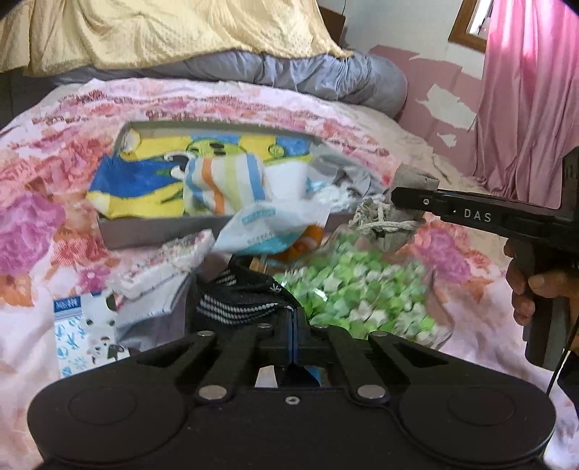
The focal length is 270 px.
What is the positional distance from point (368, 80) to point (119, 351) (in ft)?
4.242

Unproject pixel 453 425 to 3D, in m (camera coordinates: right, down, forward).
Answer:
(0.035, 0.039, 0.042)

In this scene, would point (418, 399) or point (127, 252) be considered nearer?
point (418, 399)

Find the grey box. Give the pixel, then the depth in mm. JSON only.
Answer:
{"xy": [109, 235], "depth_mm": 206}

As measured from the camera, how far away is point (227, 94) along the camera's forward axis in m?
0.650

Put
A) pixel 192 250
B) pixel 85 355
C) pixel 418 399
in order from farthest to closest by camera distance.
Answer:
pixel 192 250 → pixel 85 355 → pixel 418 399

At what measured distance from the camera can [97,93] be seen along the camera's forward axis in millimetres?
482

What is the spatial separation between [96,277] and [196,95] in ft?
2.073

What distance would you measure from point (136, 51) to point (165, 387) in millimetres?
1066

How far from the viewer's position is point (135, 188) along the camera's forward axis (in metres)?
0.284

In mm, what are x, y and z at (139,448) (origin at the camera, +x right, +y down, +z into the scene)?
(-31, 40, 37)

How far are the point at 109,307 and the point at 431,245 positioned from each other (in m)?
0.423

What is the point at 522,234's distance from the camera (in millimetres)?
144

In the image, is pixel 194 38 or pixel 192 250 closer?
pixel 192 250

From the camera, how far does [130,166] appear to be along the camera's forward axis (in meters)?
0.309

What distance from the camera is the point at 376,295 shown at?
19.3 cm

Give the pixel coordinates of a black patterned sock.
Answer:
[246, 300]

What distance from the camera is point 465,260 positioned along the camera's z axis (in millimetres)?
396

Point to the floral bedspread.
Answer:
(43,224)

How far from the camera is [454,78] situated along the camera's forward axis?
2.812 feet
